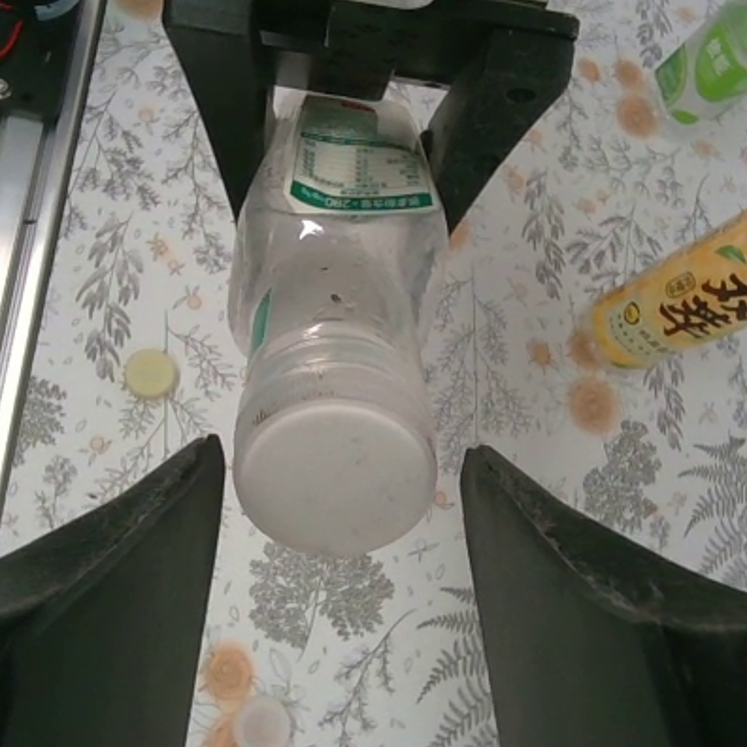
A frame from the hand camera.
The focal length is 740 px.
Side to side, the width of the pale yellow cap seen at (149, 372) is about 3.1 centimetres.
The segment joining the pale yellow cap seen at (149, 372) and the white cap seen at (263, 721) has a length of 21.4 centimetres.
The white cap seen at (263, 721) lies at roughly 42.3 centimetres from the camera.
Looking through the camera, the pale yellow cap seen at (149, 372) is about 44.9 centimetres away.
